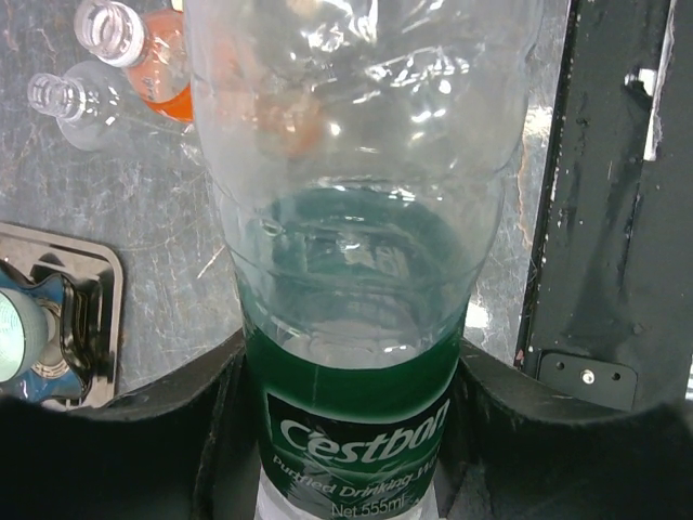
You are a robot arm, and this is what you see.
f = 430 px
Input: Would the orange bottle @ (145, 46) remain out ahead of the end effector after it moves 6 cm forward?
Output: Yes
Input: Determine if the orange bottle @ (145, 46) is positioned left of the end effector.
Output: Yes
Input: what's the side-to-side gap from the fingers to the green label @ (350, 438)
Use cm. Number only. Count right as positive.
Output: 0.1
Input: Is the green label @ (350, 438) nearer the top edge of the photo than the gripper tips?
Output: No
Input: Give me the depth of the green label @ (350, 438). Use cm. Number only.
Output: 8.3
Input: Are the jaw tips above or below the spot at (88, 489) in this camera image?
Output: Above
